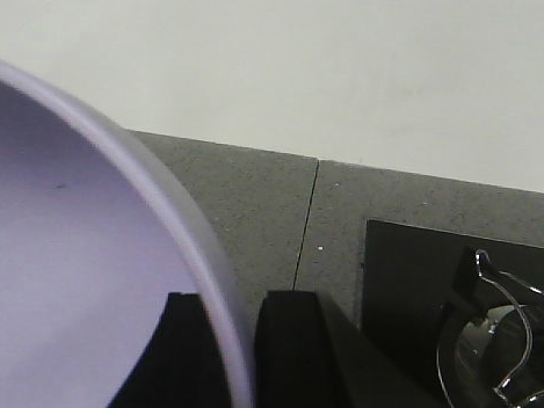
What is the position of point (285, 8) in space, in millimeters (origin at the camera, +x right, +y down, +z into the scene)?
(14, -203, 589)

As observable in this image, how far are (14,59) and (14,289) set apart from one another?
0.61 metres

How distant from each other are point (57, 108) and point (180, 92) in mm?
590

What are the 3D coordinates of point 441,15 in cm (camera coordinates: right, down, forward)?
(16.6, -18.6, 56.9)

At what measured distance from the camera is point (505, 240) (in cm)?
59.3

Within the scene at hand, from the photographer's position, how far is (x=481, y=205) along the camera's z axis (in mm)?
637

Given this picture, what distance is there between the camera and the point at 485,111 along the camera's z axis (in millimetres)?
621

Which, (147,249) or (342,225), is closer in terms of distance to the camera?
(147,249)

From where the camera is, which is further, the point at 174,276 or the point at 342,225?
the point at 342,225

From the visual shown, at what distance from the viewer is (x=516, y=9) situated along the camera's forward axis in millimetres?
555

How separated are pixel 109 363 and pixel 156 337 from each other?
0.07 m

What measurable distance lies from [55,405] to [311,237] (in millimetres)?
430

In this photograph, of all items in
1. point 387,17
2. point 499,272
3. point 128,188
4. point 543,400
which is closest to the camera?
point 128,188

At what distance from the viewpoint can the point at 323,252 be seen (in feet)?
1.84

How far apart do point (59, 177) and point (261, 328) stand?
0.07 m

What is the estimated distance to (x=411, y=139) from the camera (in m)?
0.66

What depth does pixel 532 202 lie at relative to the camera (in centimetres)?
65.0

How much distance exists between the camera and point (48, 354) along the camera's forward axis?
157 mm

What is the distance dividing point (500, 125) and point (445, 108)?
0.198ft

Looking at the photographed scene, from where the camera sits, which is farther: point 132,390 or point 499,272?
point 499,272

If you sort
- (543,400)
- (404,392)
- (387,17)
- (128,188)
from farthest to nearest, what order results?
(387,17)
(543,400)
(128,188)
(404,392)

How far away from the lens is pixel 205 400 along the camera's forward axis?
8.4 cm

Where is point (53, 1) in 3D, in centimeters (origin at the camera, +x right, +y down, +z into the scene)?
(-24.4, -22.7, 62.7)
